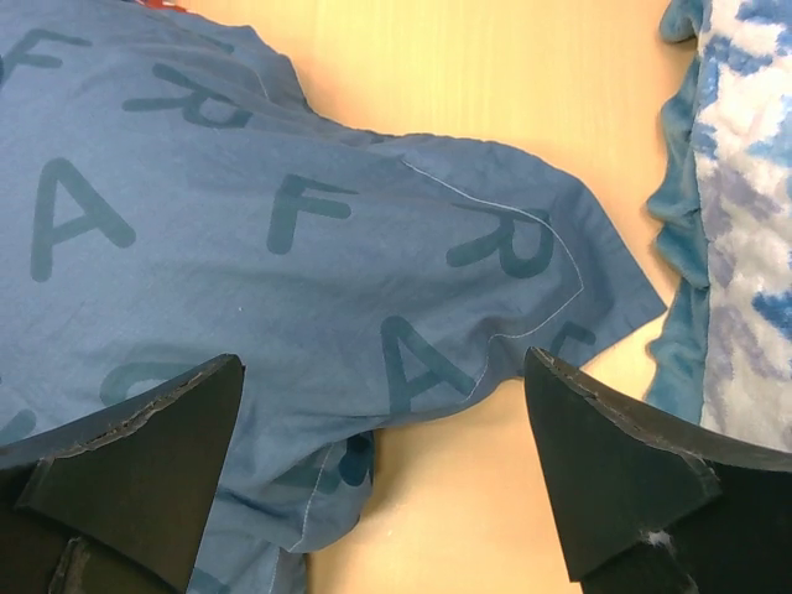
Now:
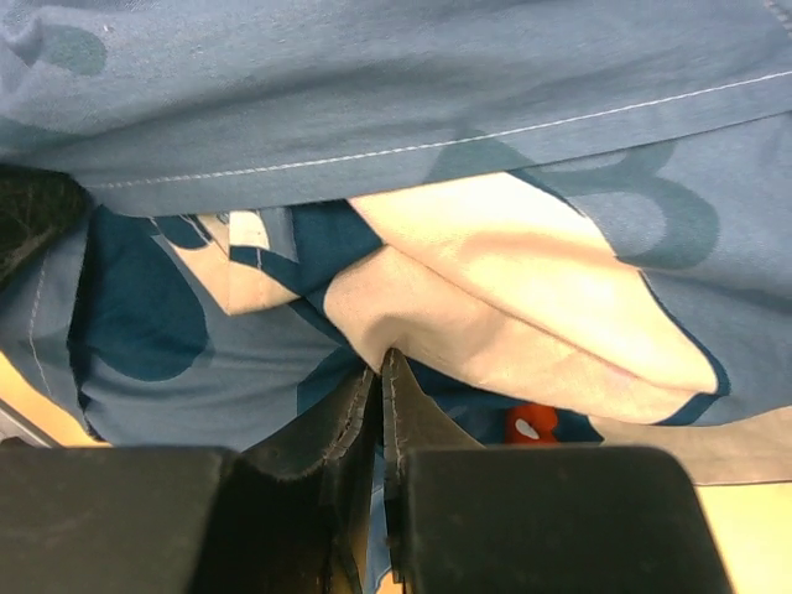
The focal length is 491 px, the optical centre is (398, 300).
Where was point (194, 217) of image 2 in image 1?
out of view
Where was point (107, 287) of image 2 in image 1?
out of view
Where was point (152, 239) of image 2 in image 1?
out of view
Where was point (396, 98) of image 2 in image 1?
out of view
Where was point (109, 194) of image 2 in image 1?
out of view
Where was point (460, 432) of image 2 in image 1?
on the gripper
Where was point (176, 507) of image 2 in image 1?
on the gripper
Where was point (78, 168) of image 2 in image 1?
out of view
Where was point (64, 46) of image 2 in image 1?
out of view
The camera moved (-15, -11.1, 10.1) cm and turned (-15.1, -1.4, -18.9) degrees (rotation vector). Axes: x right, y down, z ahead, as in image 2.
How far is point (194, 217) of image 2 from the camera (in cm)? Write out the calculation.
Match in image 1: out of view, so can't triangulate
Depth by eye ≈ 12.4 cm
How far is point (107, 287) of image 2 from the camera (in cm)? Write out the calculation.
Match in image 1: out of view, so can't triangulate
Depth by eye ≈ 14.5 cm
